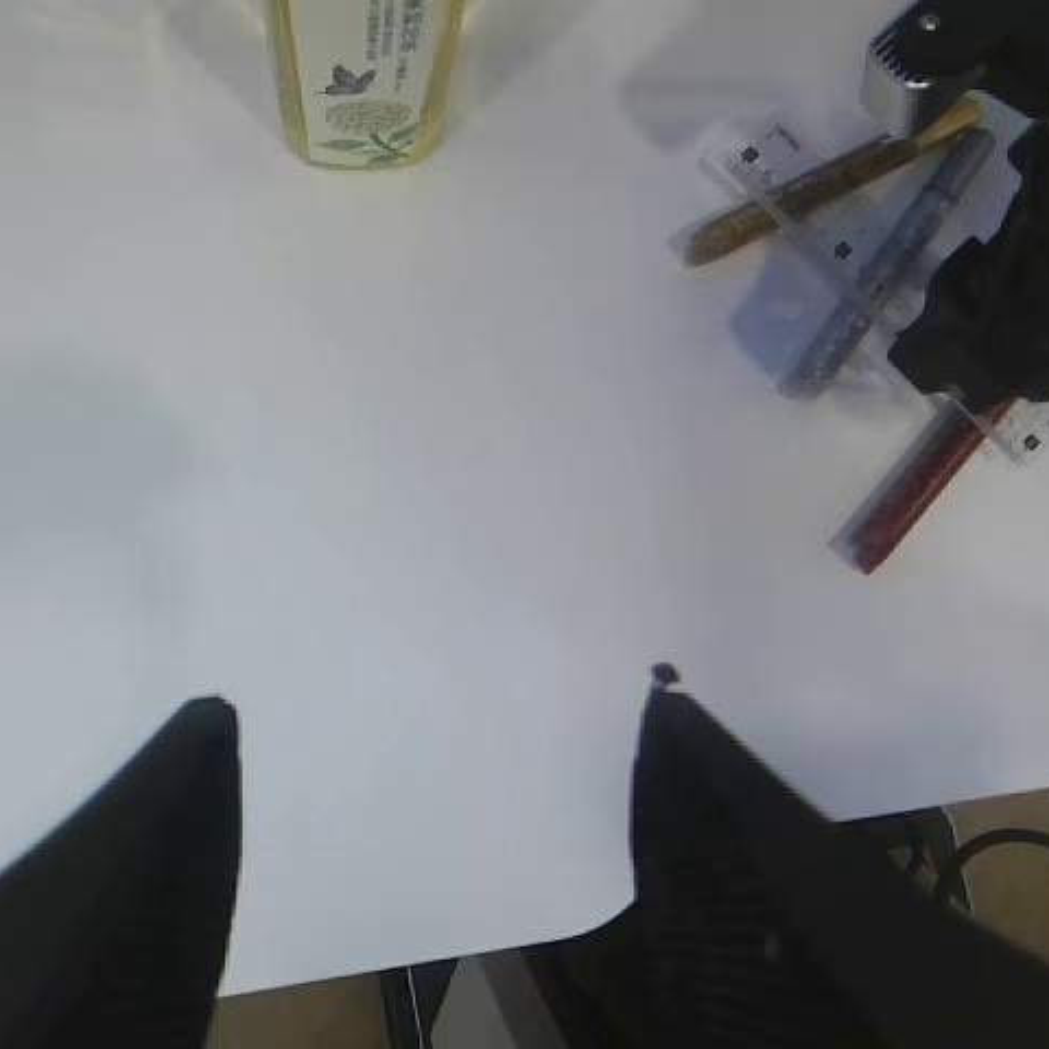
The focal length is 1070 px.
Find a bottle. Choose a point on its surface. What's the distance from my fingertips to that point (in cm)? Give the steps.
Where the fingertips would meet: pixel (437, 772), depth ≈ 12.0 cm
Bottle: pixel (363, 66), depth ≈ 32.7 cm
Forward = object depth - fingertip depth = 32.7 - 12.0 = 20.7 cm
Right of the fingertips ≈ -1.8 cm
Down from the fingertips ≈ -16.0 cm
Total distance = sqrt(forward^2 + right^2 + down^2) = sqrt(20.7^2 + (-1.8)^2 + (-16.0)^2) = 26.2 cm
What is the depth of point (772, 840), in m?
0.087
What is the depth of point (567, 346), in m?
0.410
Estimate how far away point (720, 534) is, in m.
0.407
